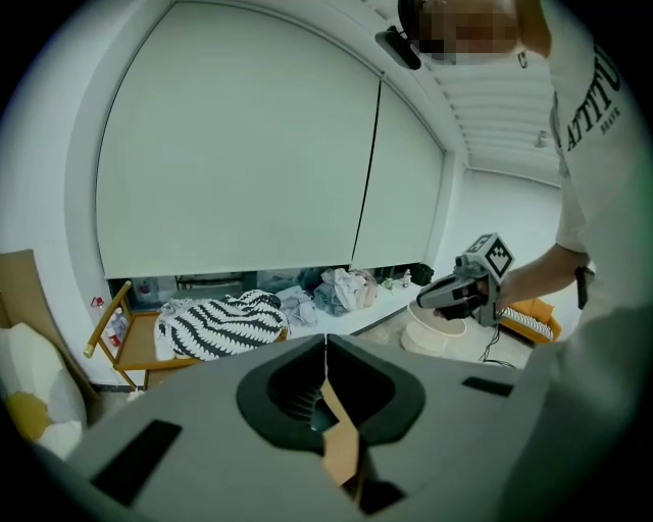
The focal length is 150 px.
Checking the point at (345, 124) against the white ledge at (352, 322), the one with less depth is the point at (345, 124).
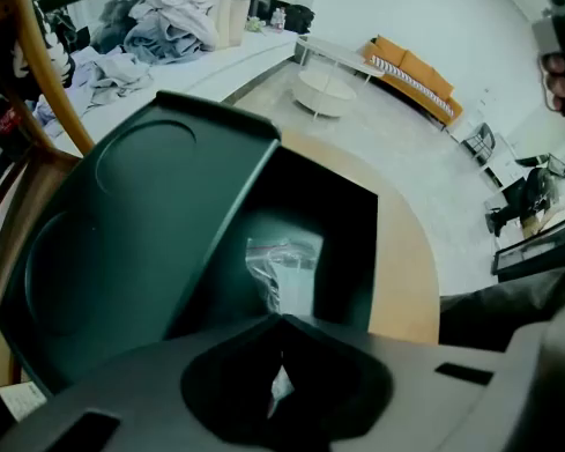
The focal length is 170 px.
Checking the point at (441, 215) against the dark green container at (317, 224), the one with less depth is the dark green container at (317, 224).
